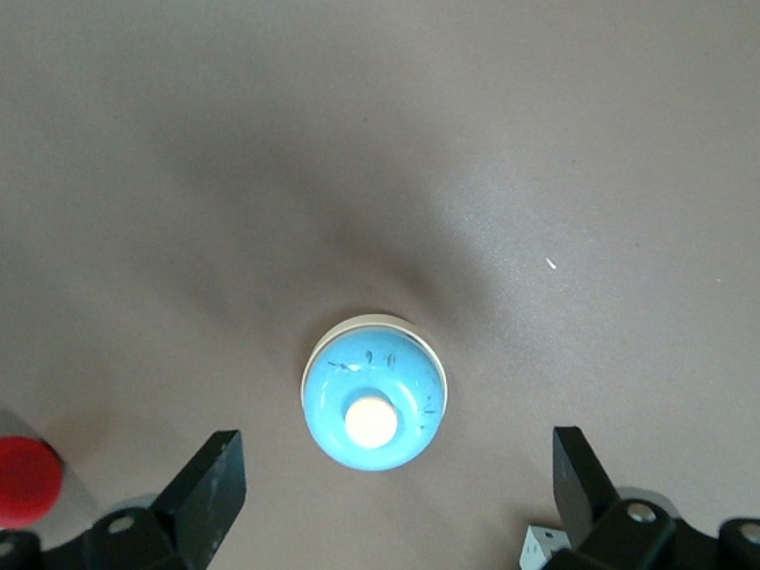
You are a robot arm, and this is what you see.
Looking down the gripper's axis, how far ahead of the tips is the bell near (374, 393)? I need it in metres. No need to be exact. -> 0.04m in the pointing direction.
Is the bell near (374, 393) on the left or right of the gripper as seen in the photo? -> Left, no doubt.
